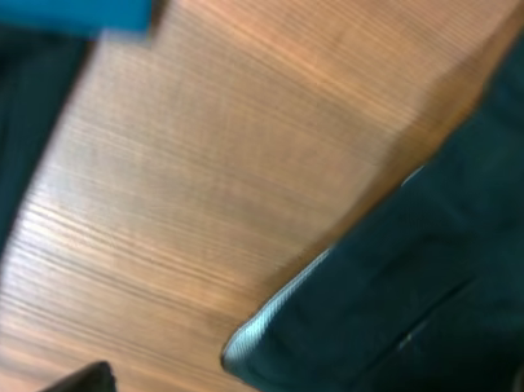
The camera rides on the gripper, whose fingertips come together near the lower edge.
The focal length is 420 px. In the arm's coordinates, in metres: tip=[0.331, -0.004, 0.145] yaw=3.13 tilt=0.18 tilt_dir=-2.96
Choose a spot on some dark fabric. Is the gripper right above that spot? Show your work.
Dark fabric: at (22, 62)
Going straight down, the gripper lands at: (268, 179)
Error right in the picture: about -0.106 m
Error up in the picture: about 0.063 m
Picture right, in the arm's axes = (cos(yaw), sin(yaw)) = (cos(3.13), sin(3.13)) = (-1.000, 0.012)
Picture up, in the arm's axes = (-sin(yaw), cos(yaw)) = (-0.012, -1.000)
Move = error right * picture right + error up * picture up = -0.106 * (-1.000, 0.012) + 0.063 * (-0.012, -1.000) = (0.105, -0.064) m
New position = tip + move = (0.331, -0.004) + (0.105, -0.064) = (0.436, -0.068) m
Length of the move = sqrt(0.105^2 + (-0.064)^2) = 0.123 m
Lined up (within 0.02 m)? 0.123 >= 0.02, so no
